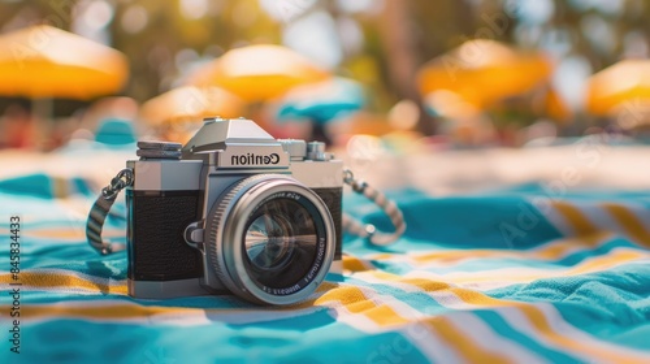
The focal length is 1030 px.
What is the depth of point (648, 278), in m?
0.596
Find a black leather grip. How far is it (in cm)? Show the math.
Location: (161, 235)
Endpoints: (159, 191), (164, 280)
Size in pixels = √((164 - 159)² + (280 - 191)²) = 89 px
Physical size ≈ 5.0 cm
Distance = focal length · physical size / size in pixels = 1030 · 5.0 / 89 = 57.9 cm
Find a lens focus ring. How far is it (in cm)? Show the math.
Location: (271, 239)
Endpoints: (239, 182), (302, 299)
Size in pixels = √((302 - 239)² + (299 - 182)²) = 133 px
Physical size ≈ 7.3 cm
Distance = focal length · physical size / size in pixels = 1030 · 7.3 / 133 = 56.5 cm
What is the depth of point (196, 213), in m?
0.584
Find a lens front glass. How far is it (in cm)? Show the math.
Location: (284, 243)
Endpoints: (273, 293), (294, 195)
Size in pixels = √((294 - 273)² + (293 - 195)²) = 100 px
Physical size ≈ 5.6 cm
Distance = focal length · physical size / size in pixels = 1030 · 5.6 / 100 = 57.7 cm
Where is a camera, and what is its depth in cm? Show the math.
Location: (233, 216)
Endpoints: (129, 221), (339, 208)
Size in pixels = √((339 - 129)² + (221 - 208)²) = 210 px
Physical size ≈ 11.9 cm
Distance = focal length · physical size / size in pixels = 1030 · 11.9 / 210 = 58.4 cm
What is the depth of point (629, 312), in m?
0.541
